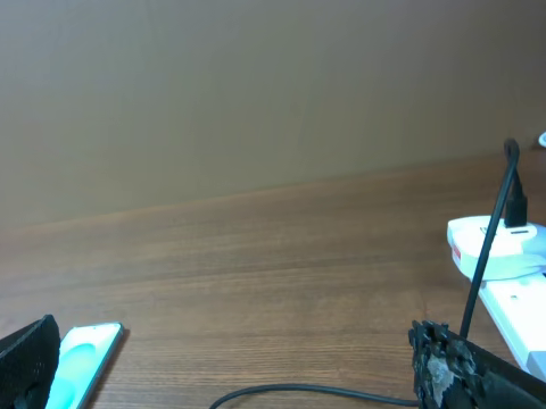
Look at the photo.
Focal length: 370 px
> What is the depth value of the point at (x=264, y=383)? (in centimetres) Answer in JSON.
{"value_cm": 29.9}
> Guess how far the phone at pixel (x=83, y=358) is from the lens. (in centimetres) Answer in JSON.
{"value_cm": 34.4}
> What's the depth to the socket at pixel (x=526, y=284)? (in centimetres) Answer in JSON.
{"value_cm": 31.0}
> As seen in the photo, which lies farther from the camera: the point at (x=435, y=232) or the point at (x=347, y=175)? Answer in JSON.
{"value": "point at (x=347, y=175)"}
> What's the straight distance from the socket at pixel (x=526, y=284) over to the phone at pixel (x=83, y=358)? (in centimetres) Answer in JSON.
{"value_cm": 39.6}
